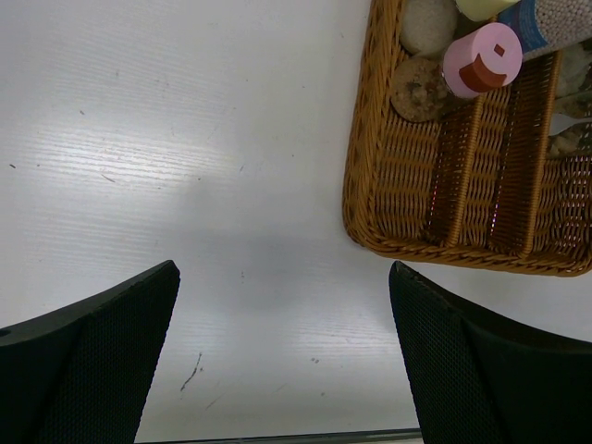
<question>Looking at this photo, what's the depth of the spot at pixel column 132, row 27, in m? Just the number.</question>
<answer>0.304</answer>
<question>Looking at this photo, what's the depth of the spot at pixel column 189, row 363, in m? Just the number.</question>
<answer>0.347</answer>
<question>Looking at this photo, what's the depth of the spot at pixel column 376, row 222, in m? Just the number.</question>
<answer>0.373</answer>
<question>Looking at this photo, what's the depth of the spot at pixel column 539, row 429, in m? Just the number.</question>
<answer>0.060</answer>
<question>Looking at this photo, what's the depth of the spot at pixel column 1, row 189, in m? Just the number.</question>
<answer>0.291</answer>
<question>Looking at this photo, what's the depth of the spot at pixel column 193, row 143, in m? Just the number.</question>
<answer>0.327</answer>
